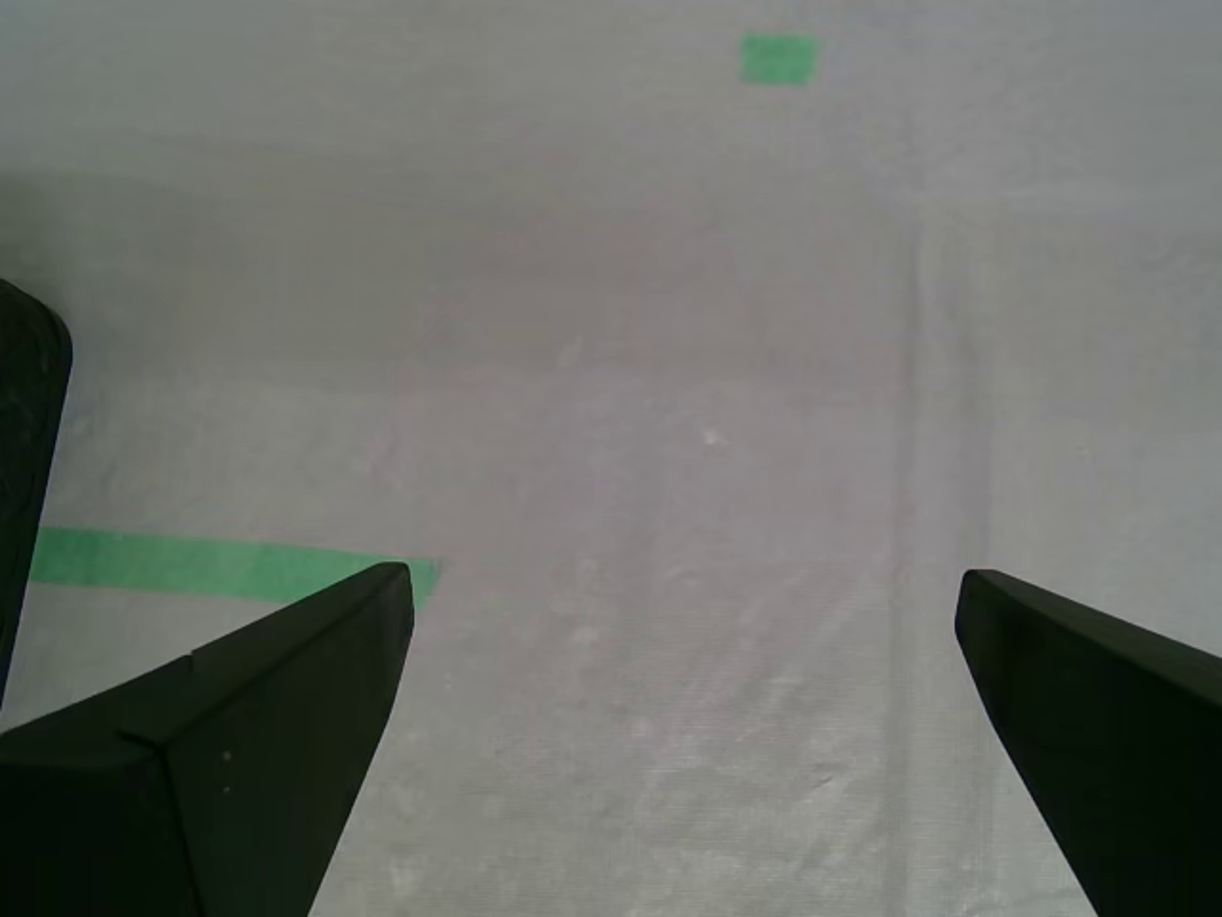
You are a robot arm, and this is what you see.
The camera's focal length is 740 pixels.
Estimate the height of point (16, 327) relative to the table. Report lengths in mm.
About 15 mm.
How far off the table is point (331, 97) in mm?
About 0 mm.
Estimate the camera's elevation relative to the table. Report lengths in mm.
About 259 mm.
